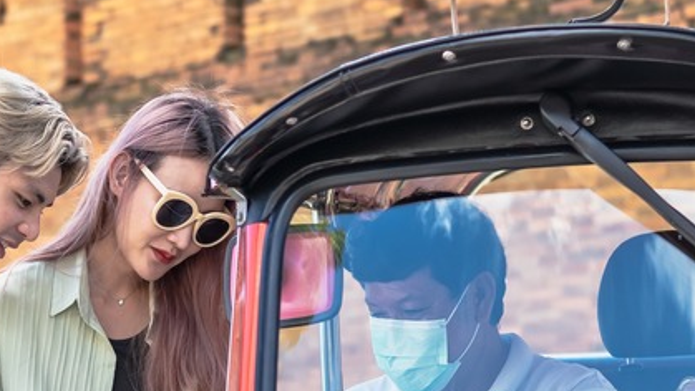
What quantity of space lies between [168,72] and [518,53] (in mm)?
8916

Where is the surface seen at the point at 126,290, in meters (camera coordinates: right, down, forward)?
(-0.47, 0.20, 4.75)

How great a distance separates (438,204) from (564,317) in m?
0.29

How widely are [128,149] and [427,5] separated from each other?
655 cm

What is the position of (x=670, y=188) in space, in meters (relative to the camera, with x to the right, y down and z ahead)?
(0.54, -0.01, 3.70)

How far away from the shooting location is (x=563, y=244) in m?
3.91

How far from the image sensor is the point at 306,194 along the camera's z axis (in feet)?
12.8

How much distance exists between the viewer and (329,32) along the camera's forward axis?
1155cm

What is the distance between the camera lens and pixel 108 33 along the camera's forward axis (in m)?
12.8

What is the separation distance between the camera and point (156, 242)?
455 cm

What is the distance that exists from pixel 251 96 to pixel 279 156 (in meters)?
8.04

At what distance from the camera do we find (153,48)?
1252cm

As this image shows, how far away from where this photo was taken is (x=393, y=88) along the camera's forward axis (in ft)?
12.3

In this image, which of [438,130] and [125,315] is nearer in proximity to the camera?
[438,130]

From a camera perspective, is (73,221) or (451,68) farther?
(73,221)

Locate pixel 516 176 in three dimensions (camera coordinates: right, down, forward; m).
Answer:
(0.29, -0.03, 3.85)

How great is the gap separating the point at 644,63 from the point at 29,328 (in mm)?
1571

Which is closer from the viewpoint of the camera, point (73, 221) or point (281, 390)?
point (281, 390)

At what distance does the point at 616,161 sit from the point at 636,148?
0.21ft

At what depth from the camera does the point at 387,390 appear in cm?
377

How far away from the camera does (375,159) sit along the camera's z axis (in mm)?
3882
